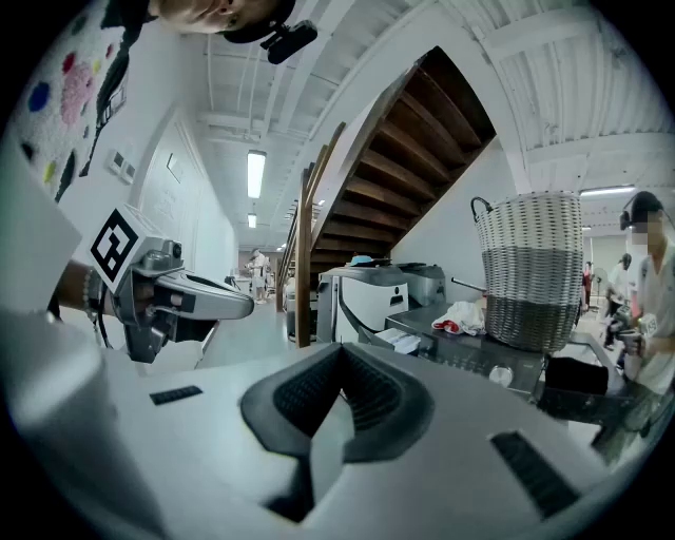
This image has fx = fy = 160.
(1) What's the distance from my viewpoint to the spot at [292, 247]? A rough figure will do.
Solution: about 2.5 m
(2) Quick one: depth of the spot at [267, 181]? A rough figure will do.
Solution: about 2.5 m
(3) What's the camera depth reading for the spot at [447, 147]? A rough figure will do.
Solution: about 1.2 m
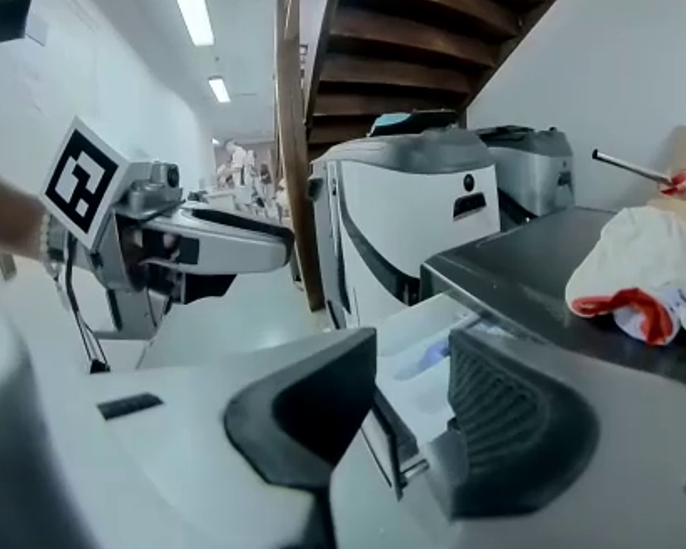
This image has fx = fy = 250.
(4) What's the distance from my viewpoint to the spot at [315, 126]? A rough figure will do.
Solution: about 1.5 m
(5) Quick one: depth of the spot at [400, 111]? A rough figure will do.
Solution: about 1.5 m
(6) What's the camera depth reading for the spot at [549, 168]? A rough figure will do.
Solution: about 0.8 m
